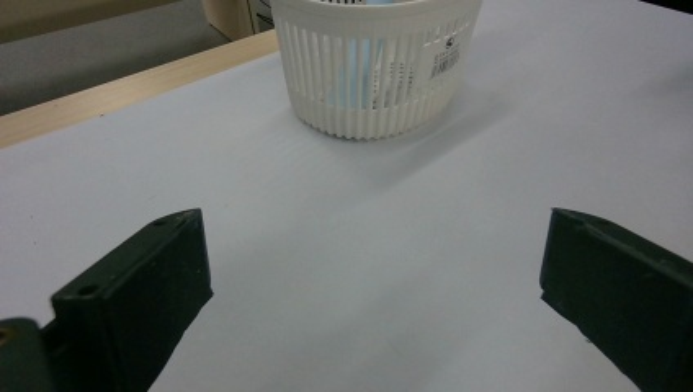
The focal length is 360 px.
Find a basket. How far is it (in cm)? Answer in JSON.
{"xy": [376, 66], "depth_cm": 21.8}
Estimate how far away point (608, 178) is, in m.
0.24
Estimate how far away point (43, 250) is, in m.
0.20
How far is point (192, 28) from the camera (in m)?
2.04
